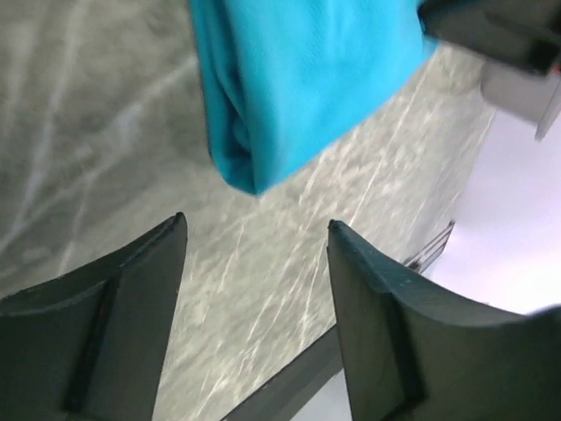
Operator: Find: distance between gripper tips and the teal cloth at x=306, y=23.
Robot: 0.081 meters
